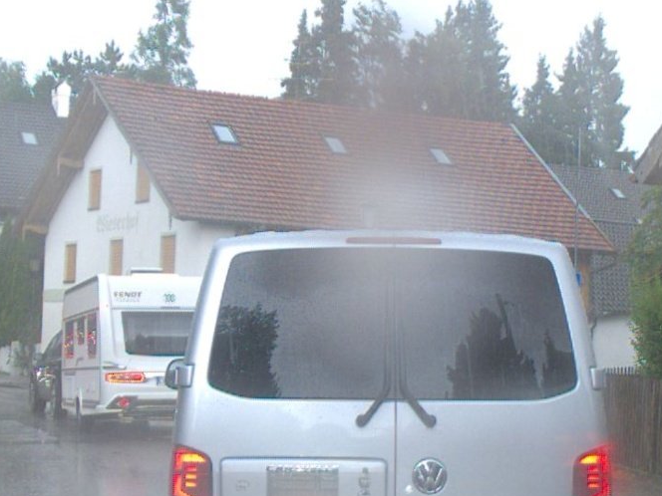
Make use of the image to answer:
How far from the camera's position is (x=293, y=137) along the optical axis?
172 feet

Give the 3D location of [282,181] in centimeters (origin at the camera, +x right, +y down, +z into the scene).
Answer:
(-148, -191, 4949)

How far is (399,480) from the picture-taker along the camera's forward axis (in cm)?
615

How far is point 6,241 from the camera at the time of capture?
6279cm

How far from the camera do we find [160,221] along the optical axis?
4906cm

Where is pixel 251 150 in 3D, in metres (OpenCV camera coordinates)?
(-2.48, -2.89, 50.72)

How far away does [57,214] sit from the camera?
185ft

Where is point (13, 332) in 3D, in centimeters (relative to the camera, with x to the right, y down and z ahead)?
(-1174, 299, 5993)

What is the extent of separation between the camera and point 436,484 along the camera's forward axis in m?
6.17

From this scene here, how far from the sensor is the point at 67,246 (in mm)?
55588

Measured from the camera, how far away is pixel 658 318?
1736 centimetres

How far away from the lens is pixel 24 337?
57766 millimetres

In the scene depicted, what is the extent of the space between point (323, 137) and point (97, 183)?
300 inches
